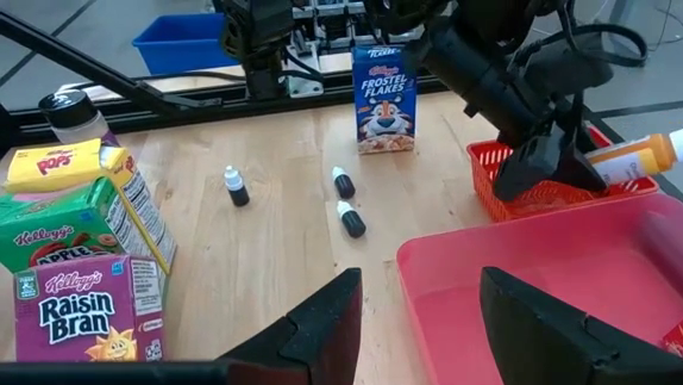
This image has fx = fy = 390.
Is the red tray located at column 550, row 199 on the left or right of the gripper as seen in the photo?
right
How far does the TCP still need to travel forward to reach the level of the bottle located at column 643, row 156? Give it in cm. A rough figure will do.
23 cm
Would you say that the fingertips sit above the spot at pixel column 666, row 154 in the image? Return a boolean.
false
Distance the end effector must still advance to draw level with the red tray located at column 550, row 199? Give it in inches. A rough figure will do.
11 in
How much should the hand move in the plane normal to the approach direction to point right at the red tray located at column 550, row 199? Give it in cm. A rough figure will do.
right by 17 cm, then down by 7 cm
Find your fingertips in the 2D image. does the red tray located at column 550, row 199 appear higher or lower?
higher
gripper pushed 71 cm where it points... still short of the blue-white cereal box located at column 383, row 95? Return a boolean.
false
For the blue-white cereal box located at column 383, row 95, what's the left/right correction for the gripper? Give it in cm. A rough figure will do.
left by 1 cm
